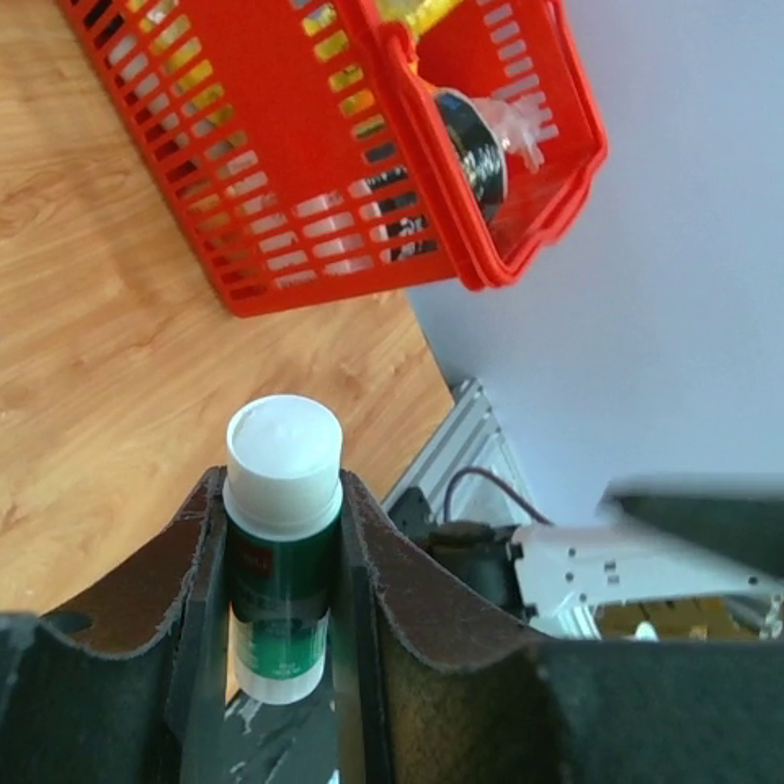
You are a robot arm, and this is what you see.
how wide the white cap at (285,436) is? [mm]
I'd say 17 millimeters.

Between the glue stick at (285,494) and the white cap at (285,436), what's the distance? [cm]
The distance is about 0.9 centimeters.

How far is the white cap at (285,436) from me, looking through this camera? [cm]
Maybe 10.6 centimeters.

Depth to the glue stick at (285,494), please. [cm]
10.6 centimeters or so.

